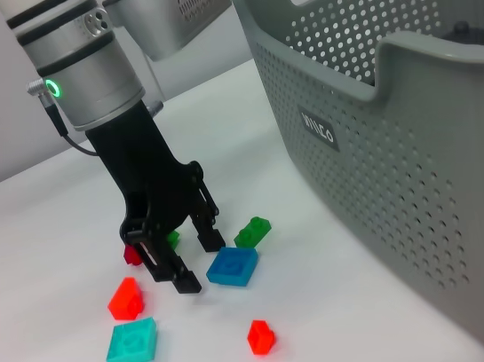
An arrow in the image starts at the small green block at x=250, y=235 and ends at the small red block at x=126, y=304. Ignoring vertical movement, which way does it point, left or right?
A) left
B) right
A) left
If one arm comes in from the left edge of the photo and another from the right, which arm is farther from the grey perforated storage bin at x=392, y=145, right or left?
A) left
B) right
A) left
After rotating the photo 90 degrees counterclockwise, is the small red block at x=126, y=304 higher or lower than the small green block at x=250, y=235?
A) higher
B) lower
B) lower
